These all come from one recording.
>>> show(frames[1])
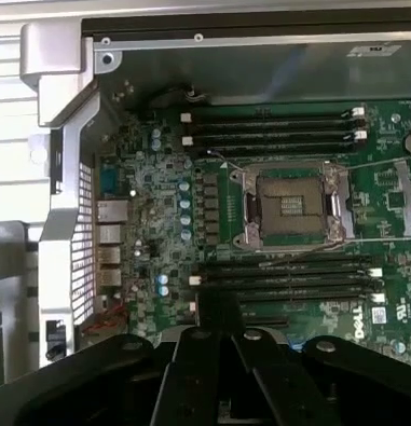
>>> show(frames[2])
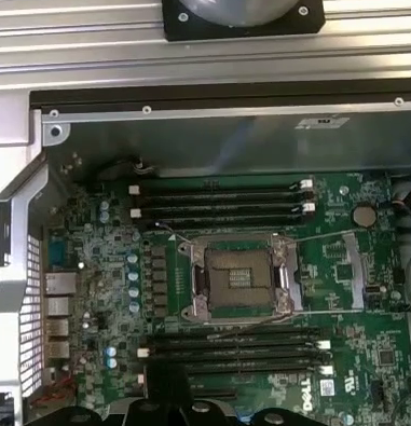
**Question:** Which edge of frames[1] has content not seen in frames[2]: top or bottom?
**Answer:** bottom

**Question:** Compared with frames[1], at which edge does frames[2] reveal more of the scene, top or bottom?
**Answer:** top

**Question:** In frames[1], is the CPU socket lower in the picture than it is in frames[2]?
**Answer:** no

